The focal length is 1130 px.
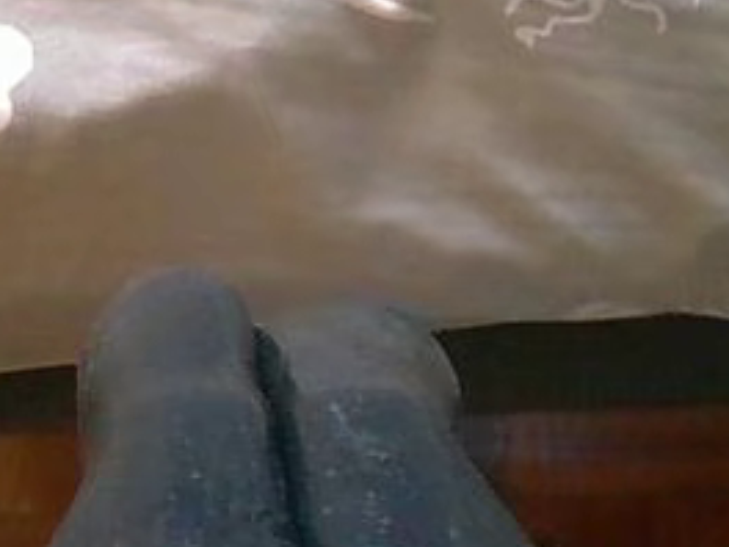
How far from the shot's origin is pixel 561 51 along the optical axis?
0.925 feet

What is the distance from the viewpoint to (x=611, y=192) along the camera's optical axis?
30.2cm

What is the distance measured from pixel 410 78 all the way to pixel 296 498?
0.22 meters

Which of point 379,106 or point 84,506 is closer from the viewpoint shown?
point 84,506

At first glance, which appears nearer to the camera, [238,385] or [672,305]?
[238,385]

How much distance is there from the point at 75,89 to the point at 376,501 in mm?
231

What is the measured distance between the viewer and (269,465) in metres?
0.07

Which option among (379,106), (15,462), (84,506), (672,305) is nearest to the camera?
(84,506)

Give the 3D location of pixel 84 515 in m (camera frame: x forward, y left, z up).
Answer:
(0.065, 0.017, -0.014)

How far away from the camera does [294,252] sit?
1.014ft

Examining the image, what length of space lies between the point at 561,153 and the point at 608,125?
0.01 m

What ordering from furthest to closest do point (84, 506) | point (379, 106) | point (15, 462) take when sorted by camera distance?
1. point (15, 462)
2. point (379, 106)
3. point (84, 506)

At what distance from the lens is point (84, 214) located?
29.4 cm

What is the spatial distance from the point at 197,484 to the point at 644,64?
0.24 meters

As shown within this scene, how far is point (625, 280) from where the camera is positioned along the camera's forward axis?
1.071 feet

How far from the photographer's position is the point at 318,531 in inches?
2.50

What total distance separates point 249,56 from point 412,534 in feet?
0.74

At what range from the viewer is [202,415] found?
0.226 feet

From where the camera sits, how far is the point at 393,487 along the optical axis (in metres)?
0.07

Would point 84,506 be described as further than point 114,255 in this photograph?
No

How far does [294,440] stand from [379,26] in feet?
0.71

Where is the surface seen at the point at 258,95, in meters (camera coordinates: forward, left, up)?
(0.278, 0.027, 0.044)

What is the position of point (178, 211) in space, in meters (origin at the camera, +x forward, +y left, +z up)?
(0.296, 0.050, 0.016)
